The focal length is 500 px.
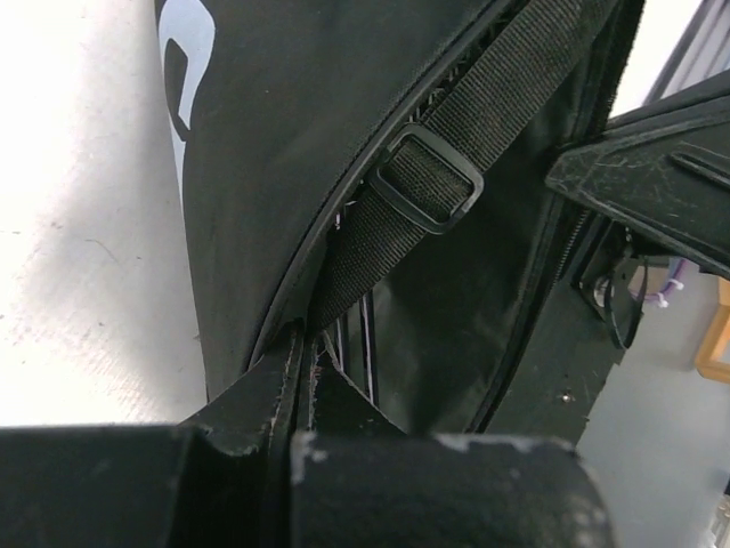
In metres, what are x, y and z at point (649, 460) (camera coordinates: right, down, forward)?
(0.329, 0.217, 0.596)

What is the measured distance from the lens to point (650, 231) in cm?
17.1

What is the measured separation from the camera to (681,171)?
6.31 inches

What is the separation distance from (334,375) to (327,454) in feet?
0.233

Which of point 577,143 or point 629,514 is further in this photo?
point 629,514

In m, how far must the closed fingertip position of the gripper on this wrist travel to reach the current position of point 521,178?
0.089

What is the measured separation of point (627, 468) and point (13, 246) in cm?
62.2

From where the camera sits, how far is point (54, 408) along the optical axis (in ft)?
0.766

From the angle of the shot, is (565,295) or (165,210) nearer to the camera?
(165,210)

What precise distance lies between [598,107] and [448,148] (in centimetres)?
6.5

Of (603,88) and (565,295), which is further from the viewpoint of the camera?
(565,295)

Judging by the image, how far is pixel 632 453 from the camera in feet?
1.872

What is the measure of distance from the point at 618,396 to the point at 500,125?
1.661 ft

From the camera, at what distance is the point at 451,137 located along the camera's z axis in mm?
120

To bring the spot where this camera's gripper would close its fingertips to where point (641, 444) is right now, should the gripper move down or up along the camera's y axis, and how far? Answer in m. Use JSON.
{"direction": "down", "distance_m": 0.174}

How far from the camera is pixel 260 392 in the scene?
92 mm

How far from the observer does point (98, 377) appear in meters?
0.244

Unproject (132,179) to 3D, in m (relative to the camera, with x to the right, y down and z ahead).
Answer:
(-0.120, -0.049, 0.245)

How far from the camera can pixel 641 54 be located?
0.495 meters

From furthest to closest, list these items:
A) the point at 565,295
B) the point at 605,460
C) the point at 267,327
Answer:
1. the point at 605,460
2. the point at 565,295
3. the point at 267,327

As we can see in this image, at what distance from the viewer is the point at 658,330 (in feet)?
1.870

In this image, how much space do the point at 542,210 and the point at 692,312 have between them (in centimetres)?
55.1

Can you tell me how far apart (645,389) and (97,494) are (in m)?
0.640

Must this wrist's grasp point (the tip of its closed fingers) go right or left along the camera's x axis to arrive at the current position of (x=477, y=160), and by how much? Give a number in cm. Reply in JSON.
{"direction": "right", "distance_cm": 4.5}

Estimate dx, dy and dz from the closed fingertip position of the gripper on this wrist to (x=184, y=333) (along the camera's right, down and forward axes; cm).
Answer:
(-8.3, 1.5, 12.1)

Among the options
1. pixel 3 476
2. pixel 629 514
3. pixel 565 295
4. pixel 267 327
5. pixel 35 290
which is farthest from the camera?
pixel 629 514

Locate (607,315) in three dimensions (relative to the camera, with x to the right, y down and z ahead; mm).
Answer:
(231, 40, 491)
